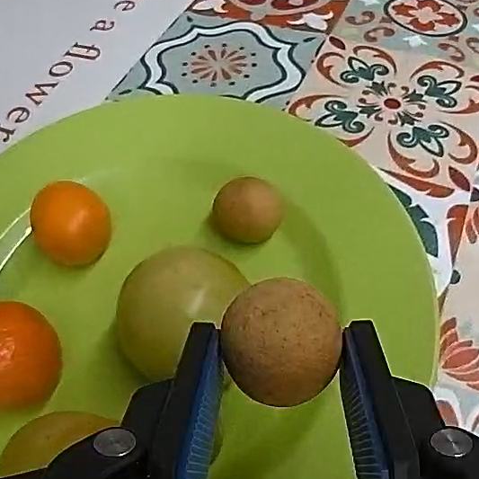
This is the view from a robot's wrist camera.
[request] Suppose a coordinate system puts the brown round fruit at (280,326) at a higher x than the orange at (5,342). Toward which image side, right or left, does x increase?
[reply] right
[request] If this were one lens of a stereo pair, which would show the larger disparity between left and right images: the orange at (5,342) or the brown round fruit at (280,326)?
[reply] the brown round fruit
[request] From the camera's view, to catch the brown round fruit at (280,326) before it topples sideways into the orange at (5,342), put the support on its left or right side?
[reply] left
